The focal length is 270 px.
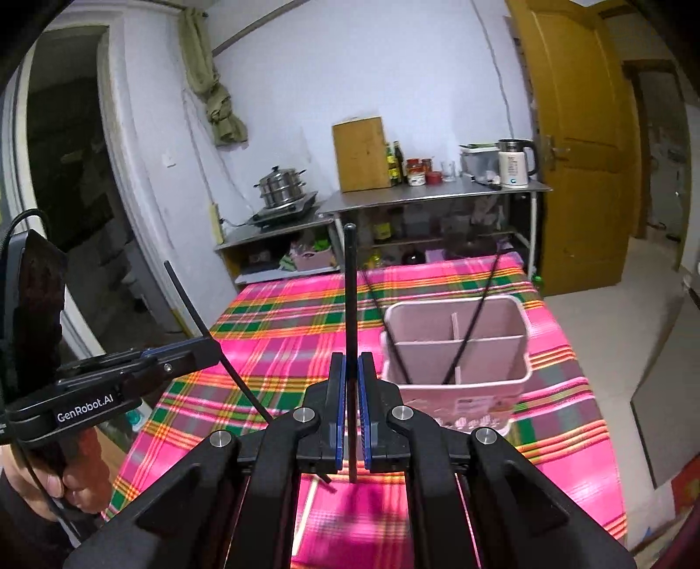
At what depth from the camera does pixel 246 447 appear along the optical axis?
2.58 inches

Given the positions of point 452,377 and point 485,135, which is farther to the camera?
point 485,135

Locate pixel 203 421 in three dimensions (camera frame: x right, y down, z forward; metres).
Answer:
(-0.247, 0.217, 0.375)

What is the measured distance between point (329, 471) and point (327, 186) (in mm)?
1761

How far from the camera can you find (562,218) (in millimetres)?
1109

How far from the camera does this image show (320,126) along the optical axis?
1445 mm

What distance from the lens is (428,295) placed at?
0.54m

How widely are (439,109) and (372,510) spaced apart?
1768 mm

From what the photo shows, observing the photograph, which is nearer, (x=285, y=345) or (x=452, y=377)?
(x=452, y=377)

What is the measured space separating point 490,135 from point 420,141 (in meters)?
0.46

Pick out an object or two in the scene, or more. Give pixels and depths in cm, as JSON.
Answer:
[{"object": "steamer pot", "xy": [280, 186], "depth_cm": 136.5}, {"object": "kettle", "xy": [514, 163], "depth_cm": 96.7}, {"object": "pink divided utensil holder", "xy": [459, 385], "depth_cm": 22.2}]

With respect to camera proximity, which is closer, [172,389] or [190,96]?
[172,389]

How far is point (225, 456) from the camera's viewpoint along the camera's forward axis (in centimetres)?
5.8

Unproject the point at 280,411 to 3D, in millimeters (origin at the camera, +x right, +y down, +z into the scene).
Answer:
(-104, 179, 375)

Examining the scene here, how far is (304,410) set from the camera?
0.259 ft

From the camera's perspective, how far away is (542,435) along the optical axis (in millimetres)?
231

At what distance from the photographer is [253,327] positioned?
58.7 centimetres

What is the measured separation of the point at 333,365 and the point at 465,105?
5.732 ft
